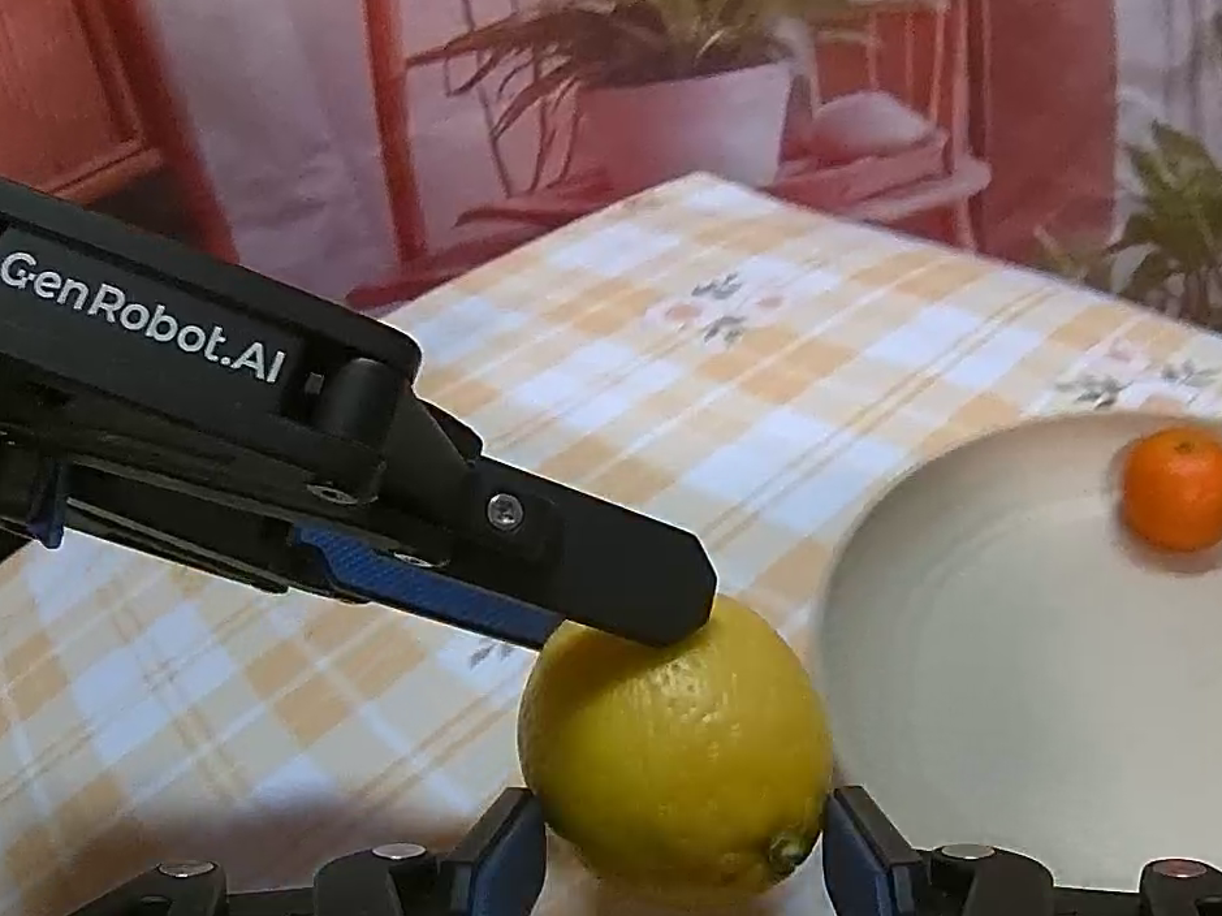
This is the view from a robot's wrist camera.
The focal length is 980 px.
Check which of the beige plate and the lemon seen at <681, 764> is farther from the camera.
beige plate
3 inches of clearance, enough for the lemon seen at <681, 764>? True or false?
true
